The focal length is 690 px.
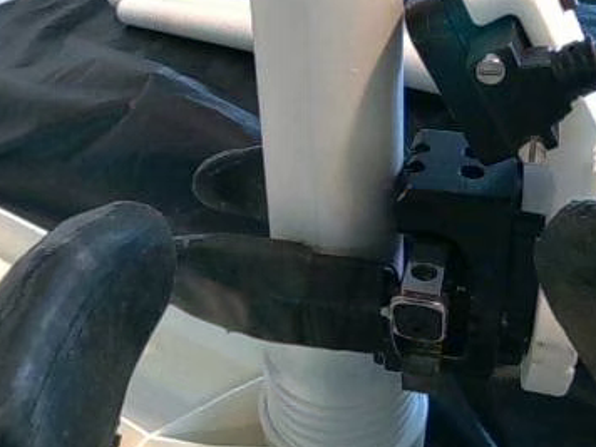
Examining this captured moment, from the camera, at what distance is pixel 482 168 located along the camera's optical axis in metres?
0.172

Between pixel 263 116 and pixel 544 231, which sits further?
pixel 263 116

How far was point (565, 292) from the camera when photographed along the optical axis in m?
0.099

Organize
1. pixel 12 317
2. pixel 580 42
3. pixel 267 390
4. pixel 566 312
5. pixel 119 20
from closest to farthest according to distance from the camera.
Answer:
1. pixel 12 317
2. pixel 566 312
3. pixel 580 42
4. pixel 267 390
5. pixel 119 20

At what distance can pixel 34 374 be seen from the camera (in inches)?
2.52

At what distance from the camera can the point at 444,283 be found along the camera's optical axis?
169 millimetres

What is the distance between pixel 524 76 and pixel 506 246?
0.143ft

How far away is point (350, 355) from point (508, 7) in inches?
4.12

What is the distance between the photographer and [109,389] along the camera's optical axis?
3.13 inches

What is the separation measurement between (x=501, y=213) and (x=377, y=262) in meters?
0.034

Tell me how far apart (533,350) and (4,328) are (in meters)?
0.146

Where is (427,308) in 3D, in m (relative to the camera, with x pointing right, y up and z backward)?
(0.031, -0.020, -0.163)

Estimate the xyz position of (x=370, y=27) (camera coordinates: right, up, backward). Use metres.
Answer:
(0.016, 0.044, -0.148)

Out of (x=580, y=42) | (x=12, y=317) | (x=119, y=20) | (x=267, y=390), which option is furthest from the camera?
(x=119, y=20)

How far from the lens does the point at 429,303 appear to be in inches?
6.44

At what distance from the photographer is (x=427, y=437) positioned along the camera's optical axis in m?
0.261

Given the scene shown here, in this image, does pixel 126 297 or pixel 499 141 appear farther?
pixel 499 141

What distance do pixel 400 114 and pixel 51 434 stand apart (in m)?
0.122

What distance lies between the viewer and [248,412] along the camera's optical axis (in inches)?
9.96

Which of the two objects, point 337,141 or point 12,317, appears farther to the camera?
point 337,141

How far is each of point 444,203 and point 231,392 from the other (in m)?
0.128

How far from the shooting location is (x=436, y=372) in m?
0.175

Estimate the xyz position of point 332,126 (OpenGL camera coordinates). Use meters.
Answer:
(0.008, 0.023, -0.156)
